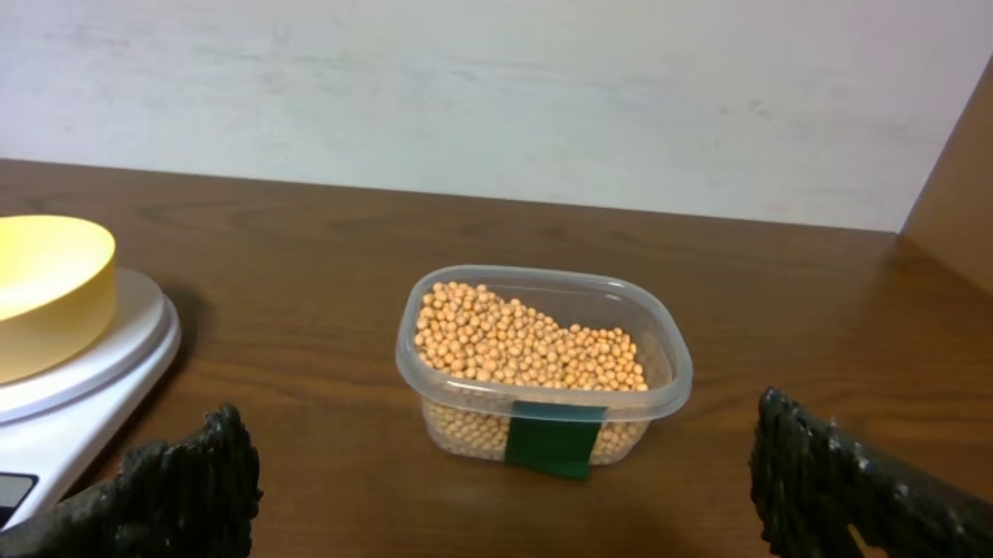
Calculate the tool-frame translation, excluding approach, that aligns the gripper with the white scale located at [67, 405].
Left 229 millimeters / down 104 millimeters.
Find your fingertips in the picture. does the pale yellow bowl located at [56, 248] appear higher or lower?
Higher.
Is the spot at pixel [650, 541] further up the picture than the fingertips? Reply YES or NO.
NO.
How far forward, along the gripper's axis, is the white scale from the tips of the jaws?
142 millimeters.
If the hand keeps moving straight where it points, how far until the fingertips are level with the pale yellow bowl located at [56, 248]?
214 millimeters.
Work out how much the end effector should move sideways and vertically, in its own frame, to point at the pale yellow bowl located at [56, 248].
Left 271 millimeters / down 41 millimeters.
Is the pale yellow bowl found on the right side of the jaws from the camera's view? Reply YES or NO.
NO.
